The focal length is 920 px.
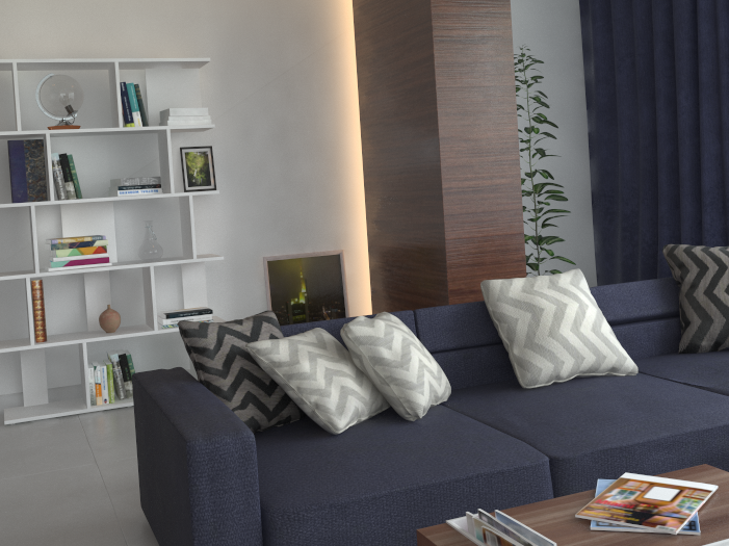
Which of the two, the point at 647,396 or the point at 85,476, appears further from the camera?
the point at 85,476

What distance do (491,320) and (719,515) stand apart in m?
1.63

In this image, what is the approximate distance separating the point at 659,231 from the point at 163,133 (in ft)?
9.58

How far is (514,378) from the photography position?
3576mm

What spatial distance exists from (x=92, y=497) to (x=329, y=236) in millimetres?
2445

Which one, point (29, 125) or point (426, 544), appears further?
point (29, 125)

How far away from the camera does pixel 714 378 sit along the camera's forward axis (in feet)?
11.0

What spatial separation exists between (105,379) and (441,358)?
2181 mm

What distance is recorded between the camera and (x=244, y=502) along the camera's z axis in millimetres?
2338

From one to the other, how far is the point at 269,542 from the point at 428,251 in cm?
256

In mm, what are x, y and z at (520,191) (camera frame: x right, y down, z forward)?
(801, -417, 4684)

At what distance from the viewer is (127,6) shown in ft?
16.5

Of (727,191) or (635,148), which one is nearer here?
(727,191)

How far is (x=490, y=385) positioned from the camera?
3.49 meters

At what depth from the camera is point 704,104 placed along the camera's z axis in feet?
16.3

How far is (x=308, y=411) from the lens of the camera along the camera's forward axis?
289 centimetres

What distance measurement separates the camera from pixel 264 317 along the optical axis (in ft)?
10.4

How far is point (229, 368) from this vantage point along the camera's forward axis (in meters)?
2.95

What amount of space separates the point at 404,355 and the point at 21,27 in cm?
306

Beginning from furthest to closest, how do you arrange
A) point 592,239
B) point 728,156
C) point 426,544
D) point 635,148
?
point 592,239, point 635,148, point 728,156, point 426,544

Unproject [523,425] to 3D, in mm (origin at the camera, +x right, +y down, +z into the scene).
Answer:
(499, 477, 2913)

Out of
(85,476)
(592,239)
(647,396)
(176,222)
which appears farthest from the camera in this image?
(592,239)

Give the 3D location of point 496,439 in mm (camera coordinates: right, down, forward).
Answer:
(396, 496, 2790)
